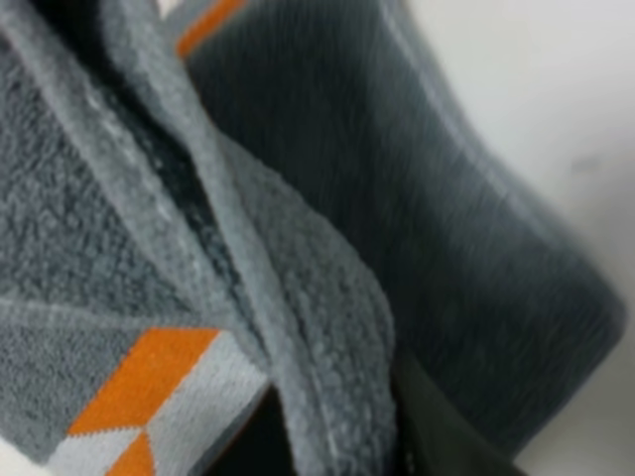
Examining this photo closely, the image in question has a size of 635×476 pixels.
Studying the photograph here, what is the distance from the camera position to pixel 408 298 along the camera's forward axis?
19.8 cm

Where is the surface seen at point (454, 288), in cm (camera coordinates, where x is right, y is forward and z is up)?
(4.3, 19.6, -1.5)

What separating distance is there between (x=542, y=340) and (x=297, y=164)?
0.322 feet

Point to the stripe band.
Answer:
(140,388)

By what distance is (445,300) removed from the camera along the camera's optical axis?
196mm

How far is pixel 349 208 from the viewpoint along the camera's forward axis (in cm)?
19.8

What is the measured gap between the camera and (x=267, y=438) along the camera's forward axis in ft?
0.288

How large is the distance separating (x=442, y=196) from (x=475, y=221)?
14 mm

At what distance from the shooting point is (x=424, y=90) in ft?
0.637

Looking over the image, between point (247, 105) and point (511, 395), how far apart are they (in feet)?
0.423

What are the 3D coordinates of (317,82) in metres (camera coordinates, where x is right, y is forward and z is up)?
(-0.002, 0.196, 0.052)

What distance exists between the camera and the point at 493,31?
209 mm

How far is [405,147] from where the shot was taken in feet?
0.639

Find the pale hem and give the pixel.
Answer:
(229,228)

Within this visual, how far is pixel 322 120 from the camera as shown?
7.73 inches

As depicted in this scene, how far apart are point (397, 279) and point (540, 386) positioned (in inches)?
2.27
